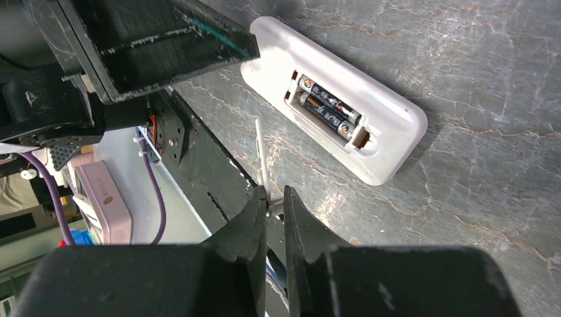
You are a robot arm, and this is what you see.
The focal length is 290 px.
Operator: What distance is the spot at pixel [497, 234] from the camera at? I need it in cm. No need to be exact.
Robot: Looks like 13 centimeters.
Operator: Say the depth of the spot at pixel [124, 198]. I need it in cm. No need to be exact.
Robot: Its depth is about 61 centimeters.
Operator: If I'm looking through this camera, how far away is the spot at pixel [100, 135]? I need it in cm. No need to be exact.
Robot: It's roughly 32 centimeters from the lens.
Operator: Relative to the camera, is the spot at pixel [479, 222] nearer than the spot at pixel [422, 225]?
Robot: Yes.
Operator: What's the camera depth reading for the spot at pixel [405, 40]? I need it in cm. No need to be exact.
Robot: I'd say 14 centimeters.
Operator: For this image, determine the depth of the spot at pixel [96, 187]. I need it in cm. No need to be exact.
Robot: Maybe 61 centimeters.
Operator: Between the spot at pixel [100, 135] and the spot at pixel [96, 187], what's the distance? I need it in cm. No need to be exact.
Robot: Approximately 36 centimeters.
